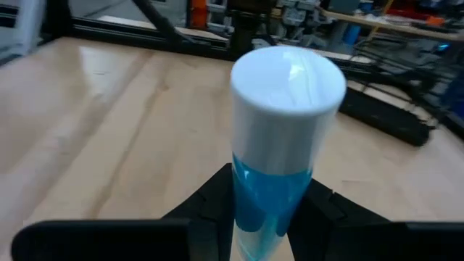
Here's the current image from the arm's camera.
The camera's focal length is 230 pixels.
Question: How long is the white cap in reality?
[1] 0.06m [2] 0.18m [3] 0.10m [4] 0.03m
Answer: 4

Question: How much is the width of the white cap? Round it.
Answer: 0.02m

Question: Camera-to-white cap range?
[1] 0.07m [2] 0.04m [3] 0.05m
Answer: 3

